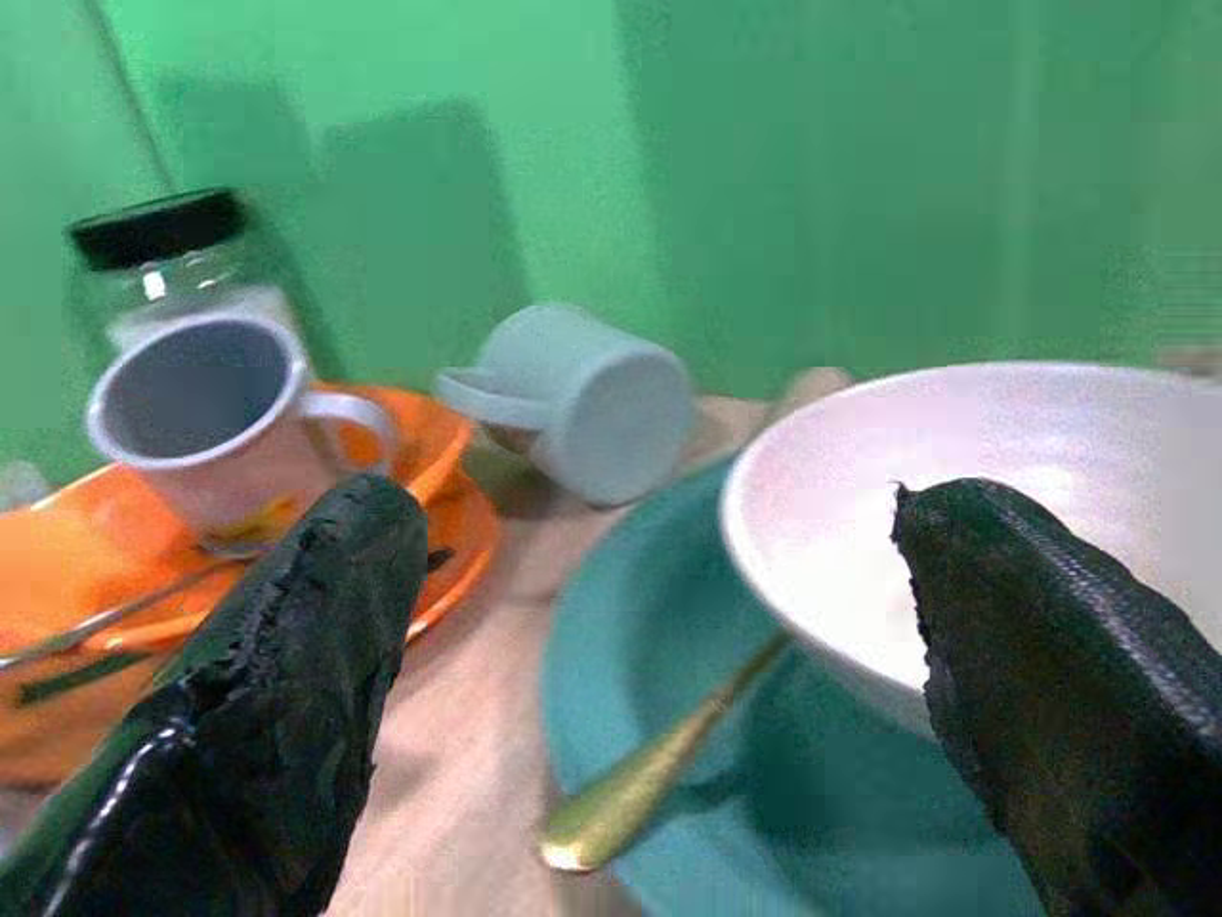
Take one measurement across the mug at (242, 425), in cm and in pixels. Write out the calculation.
Physical size ≈ 7.8 cm
Edge pixels: (170, 507), (305, 355)
Size in pixels = √((305 - 170)² + (507 - 355)²) = 203 px
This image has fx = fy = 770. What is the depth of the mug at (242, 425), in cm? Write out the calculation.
Depth = focal length · physical size / size in pixels = 770 · 7.8 / 203 = 29.6 cm
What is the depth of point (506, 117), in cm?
38.7
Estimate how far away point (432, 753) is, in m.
0.235
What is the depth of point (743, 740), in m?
0.208
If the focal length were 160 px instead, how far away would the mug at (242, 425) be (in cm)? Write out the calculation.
Depth = focal length · physical size / size in pixels = 160 · 7.8 / 203 = 6.1 cm
